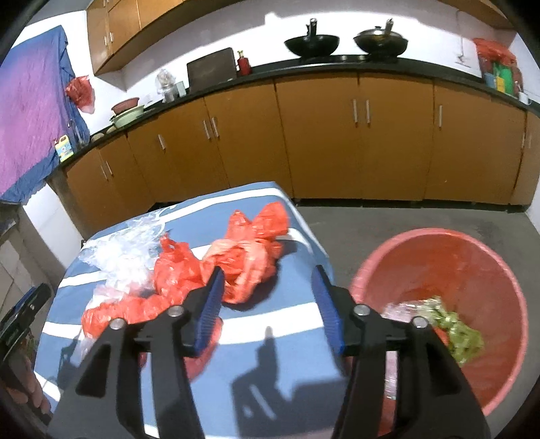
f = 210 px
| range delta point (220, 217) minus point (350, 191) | -68.3 cm |
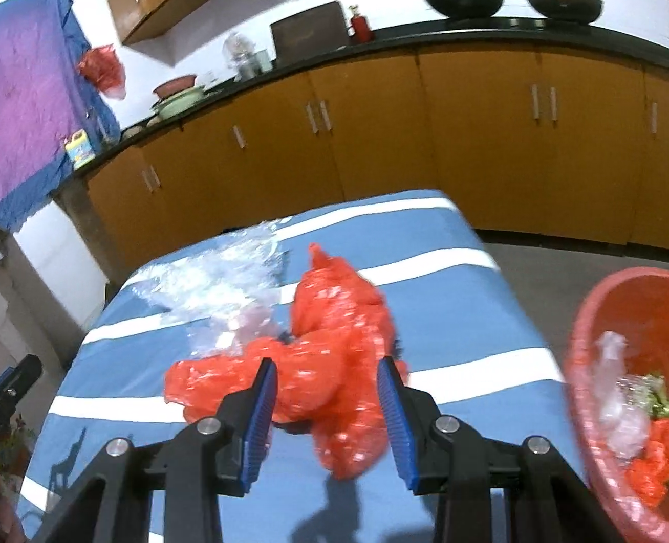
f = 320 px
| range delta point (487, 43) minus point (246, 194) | -78.1 cm |
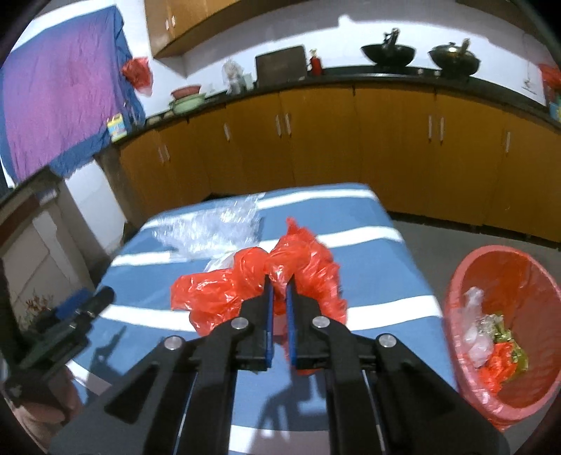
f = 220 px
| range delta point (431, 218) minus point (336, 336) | 94.2 cm |
